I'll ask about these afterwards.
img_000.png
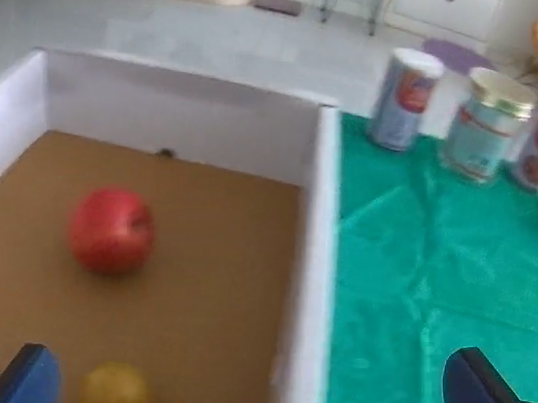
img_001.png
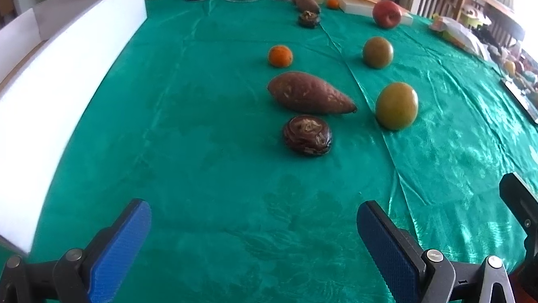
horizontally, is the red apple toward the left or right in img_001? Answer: Right.
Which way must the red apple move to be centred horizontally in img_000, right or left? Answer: Right.
